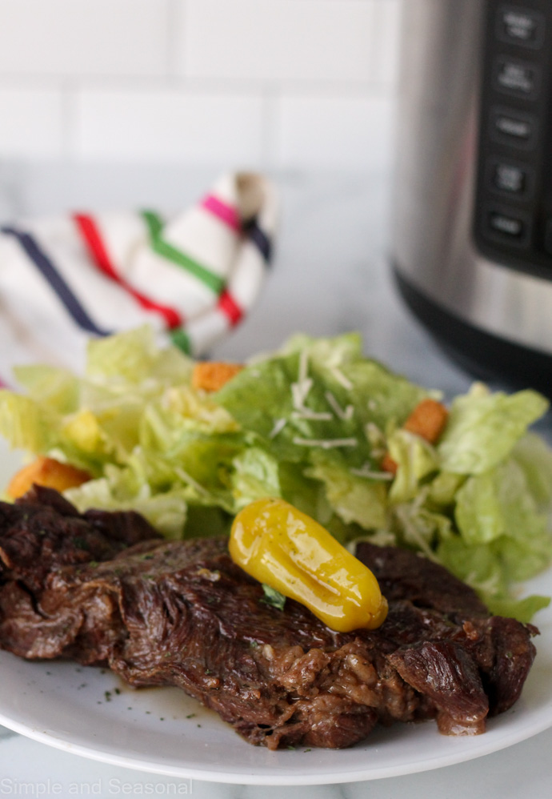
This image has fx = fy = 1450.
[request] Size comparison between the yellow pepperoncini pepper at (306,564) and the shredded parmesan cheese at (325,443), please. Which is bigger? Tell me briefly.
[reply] Going with the yellow pepperoncini pepper.
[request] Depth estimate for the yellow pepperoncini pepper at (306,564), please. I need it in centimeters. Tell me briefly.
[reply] Depth: 41.8 centimetres.
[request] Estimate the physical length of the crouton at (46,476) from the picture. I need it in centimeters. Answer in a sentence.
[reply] My estimate is 2.7 centimetres.
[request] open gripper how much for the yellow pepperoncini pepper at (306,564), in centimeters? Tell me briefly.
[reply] 2.2 centimetres, roughly.
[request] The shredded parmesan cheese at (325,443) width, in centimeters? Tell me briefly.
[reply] The shredded parmesan cheese at (325,443): about 0.3 centimetres.
